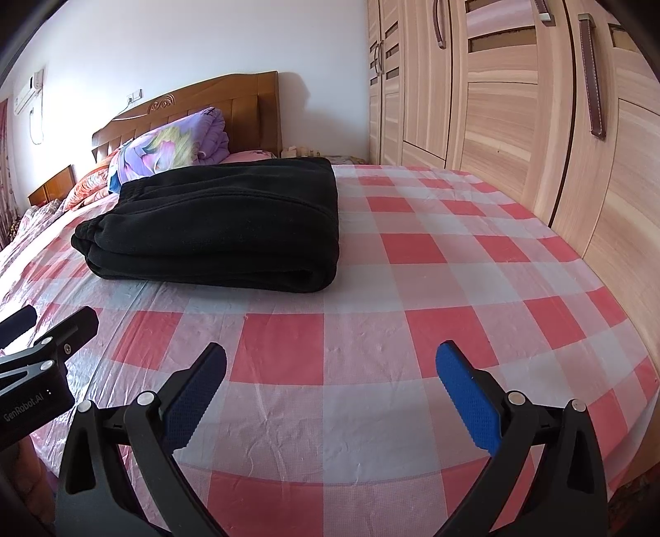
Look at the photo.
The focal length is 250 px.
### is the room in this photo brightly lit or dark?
brightly lit

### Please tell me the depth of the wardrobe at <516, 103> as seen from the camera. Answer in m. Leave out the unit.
0.284

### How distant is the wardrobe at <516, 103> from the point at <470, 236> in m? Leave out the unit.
0.305

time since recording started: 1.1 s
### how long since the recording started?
1.1 s

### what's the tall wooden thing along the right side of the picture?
a wardrobe with light wood doors

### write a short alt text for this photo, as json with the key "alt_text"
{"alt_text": "robot gripper jaws over a bed with a checked cover and a folded black cloth in a bedroom"}

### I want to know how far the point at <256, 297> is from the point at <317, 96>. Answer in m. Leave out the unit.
1.794

